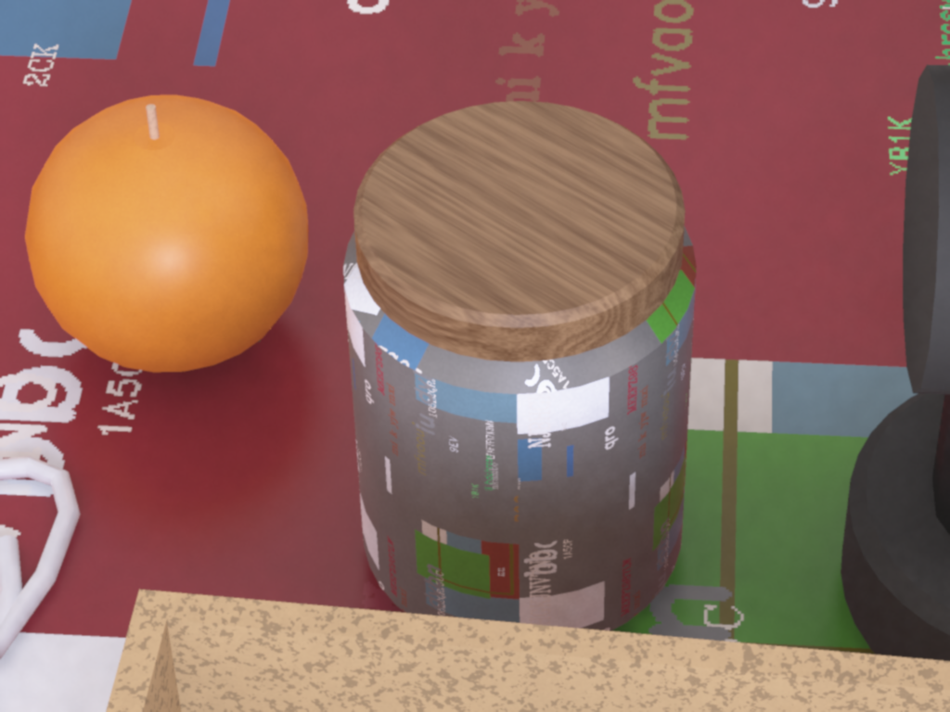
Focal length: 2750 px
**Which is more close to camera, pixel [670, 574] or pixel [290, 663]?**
Pixel [290, 663]

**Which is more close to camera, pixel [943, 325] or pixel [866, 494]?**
Pixel [943, 325]

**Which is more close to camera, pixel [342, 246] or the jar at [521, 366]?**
The jar at [521, 366]

